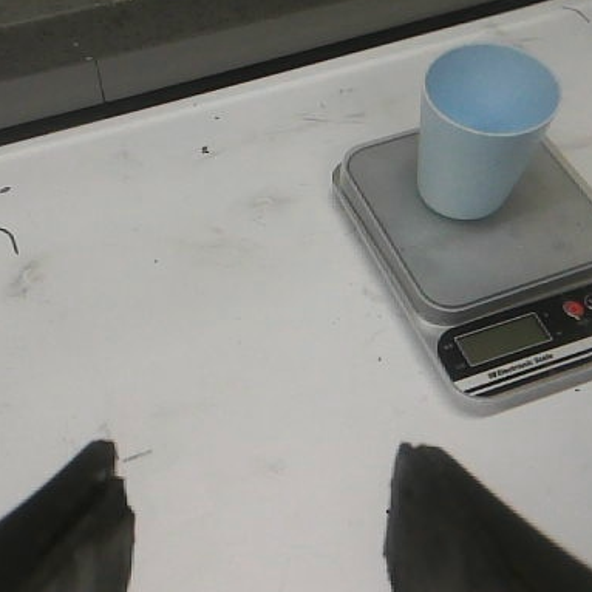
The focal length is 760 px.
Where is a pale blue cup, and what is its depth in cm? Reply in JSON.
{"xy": [490, 95], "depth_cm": 45.9}
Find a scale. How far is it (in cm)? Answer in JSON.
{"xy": [524, 303], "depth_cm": 45.9}
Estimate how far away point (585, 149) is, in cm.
56.5
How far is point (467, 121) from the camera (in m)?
0.473
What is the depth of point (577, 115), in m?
0.586
